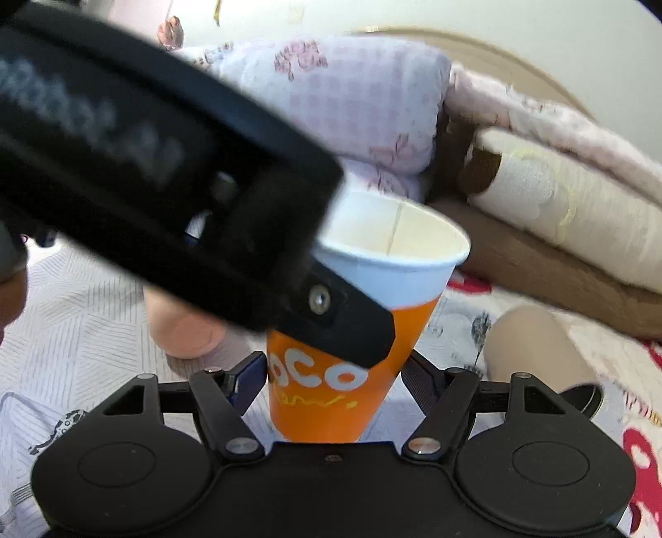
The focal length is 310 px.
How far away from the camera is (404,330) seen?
9.6cm

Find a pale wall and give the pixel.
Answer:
[496,37]

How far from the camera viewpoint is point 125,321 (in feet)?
0.742

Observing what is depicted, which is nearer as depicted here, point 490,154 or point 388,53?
point 388,53

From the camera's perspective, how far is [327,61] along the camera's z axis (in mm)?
329

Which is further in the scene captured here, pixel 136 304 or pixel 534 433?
pixel 136 304

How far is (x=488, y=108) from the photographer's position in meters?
0.392

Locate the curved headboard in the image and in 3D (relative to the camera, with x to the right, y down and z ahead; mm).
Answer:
[516,66], at (531, -637, 597)

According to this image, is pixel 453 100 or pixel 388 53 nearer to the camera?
pixel 388 53

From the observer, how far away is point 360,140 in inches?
15.26

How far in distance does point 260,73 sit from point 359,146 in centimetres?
18.5

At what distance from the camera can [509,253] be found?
43.6 cm

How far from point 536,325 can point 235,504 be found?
246 millimetres

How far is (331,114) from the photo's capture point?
1.198ft

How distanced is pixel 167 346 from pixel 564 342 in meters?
0.290

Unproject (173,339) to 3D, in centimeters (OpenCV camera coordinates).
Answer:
(-10.8, 3.6, 18.6)

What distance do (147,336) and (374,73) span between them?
38.9 cm

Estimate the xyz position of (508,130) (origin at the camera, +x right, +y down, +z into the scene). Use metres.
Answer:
(0.287, -0.256, 0.398)

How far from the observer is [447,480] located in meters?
0.047
